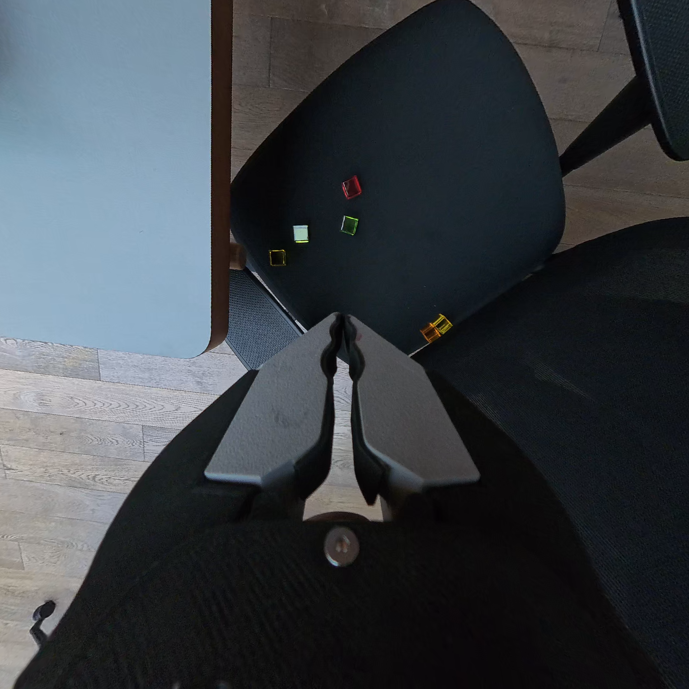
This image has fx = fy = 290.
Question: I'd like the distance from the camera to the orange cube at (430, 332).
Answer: 55.8 cm

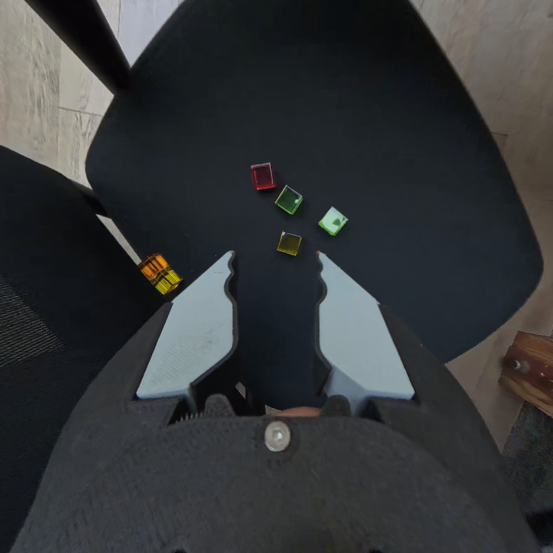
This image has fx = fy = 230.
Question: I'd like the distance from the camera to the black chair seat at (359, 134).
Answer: 26.8 cm

